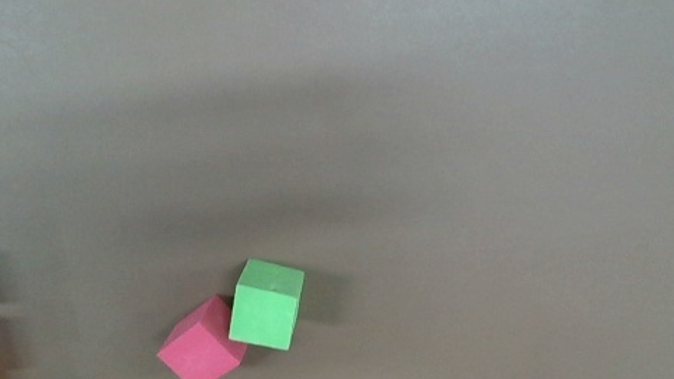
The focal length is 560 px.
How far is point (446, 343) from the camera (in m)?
0.603
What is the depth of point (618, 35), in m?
0.499
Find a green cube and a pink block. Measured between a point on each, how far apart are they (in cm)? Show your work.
Green cube: at (268, 296), depth ~ 52.2 cm
Pink block: at (200, 352), depth ~ 54.2 cm
Difference in the image plane ~ 9.1 cm
Depth difference = 54.2 - 52.2 = 2.0 cm
Distance = sqrt(difference in the image plane**2 + depth difference**2) = sqrt(9.1**2 + 2.0**2) = 9.3 cm
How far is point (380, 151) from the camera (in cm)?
53.7
